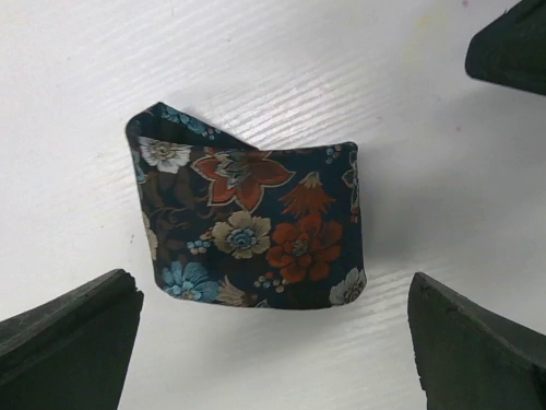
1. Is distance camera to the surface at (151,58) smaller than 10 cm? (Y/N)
N
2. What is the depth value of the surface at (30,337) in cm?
~9.1 cm
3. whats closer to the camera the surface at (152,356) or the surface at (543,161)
The surface at (543,161)
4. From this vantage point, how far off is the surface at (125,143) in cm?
~26.6 cm
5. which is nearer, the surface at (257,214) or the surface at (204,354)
The surface at (257,214)
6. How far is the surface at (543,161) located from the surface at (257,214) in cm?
~15.0 cm
